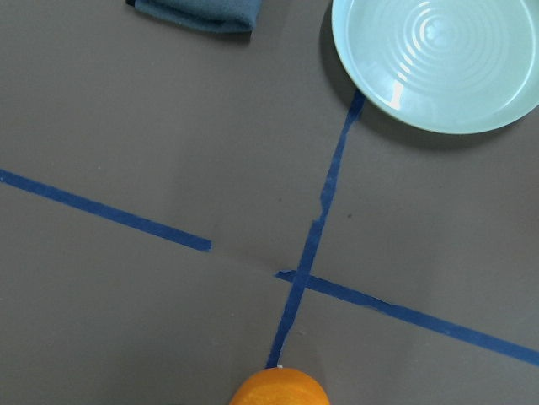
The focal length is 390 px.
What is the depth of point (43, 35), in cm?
32.4
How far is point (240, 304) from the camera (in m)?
0.290
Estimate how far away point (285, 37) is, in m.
0.321
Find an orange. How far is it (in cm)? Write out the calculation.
Position in the image: (274, 386)
Opposite edges: (241, 386), (321, 386)
Size in the image = 321 - 241 = 80 px
Physical size ~ 5.3 cm
Depth = focal length * physical size / size in the image = 390 * 5.3 / 80 = 25.8 cm
